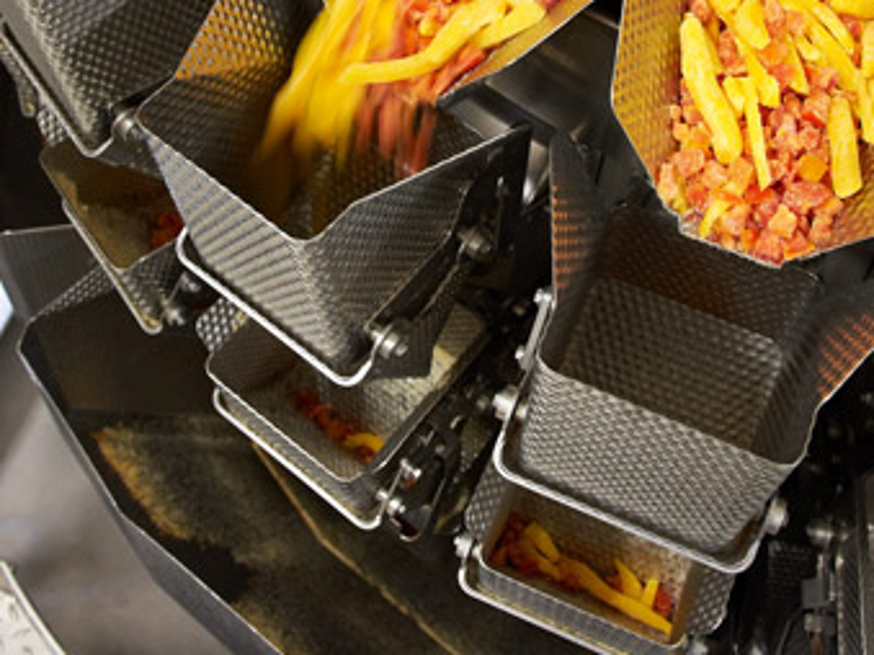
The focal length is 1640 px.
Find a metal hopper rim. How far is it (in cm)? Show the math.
Position in the image: (406, 421)
Opposite edges: (238, 406), (485, 349)
Size in pixels = sqrt((485 - 238)**2 + (406 - 349)**2) = 253 px
Actual size ~ 13.7 cm
Depth = focal length * actual size / size in pixels = 1640 * 13.7 / 253 = 88.8 cm
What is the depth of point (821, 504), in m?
0.895
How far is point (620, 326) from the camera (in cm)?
86.1
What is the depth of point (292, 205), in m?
0.858
